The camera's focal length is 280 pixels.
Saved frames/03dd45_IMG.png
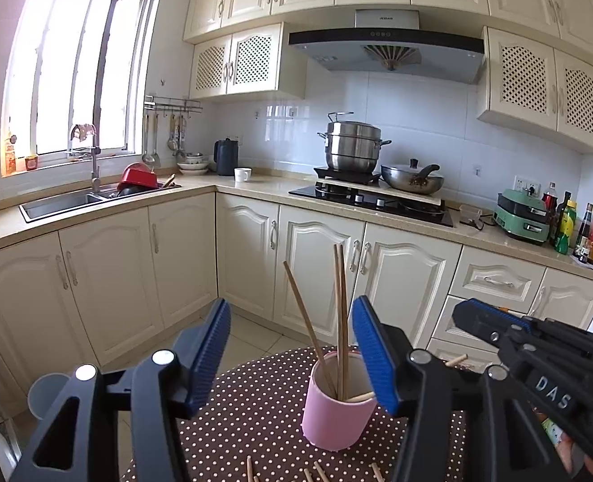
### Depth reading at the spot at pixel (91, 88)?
approximately 106.4 centimeters

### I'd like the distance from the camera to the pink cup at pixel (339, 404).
approximately 22.7 centimeters

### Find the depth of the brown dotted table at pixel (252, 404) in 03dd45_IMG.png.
approximately 32.3 centimeters

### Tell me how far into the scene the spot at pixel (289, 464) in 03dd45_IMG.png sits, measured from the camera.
approximately 24.0 centimeters

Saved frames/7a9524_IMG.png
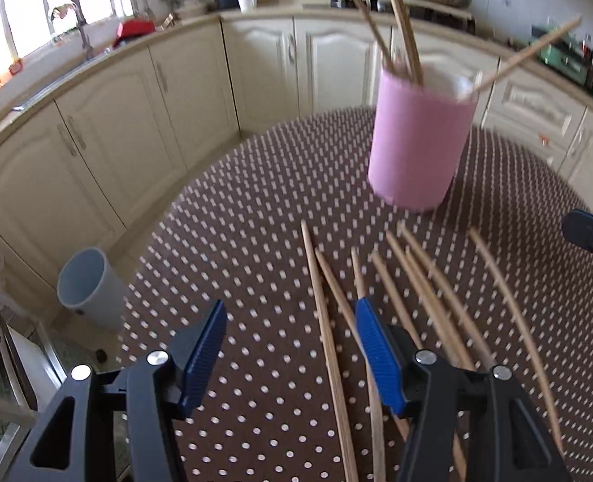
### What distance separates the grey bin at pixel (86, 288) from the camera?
approximately 78.6 centimeters

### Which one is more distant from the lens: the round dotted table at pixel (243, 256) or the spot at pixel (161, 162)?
the spot at pixel (161, 162)

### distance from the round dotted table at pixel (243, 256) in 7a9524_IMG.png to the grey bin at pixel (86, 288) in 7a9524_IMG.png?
approximately 94.5 centimeters

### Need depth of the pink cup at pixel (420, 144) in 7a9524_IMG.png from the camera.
approximately 19.2 centimeters

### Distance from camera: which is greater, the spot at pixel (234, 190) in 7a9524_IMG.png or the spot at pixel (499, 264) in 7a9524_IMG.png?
the spot at pixel (234, 190) in 7a9524_IMG.png

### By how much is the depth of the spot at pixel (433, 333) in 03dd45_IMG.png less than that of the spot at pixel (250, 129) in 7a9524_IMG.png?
41.4 centimeters

